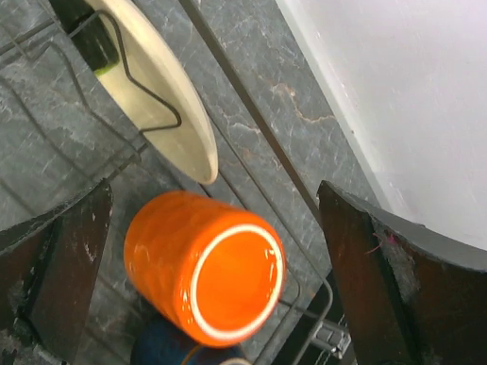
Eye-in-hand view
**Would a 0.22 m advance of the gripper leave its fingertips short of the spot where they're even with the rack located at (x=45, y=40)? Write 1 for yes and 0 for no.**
0

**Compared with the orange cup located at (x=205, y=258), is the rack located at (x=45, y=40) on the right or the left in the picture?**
left

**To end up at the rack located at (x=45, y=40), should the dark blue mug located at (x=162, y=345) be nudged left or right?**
left

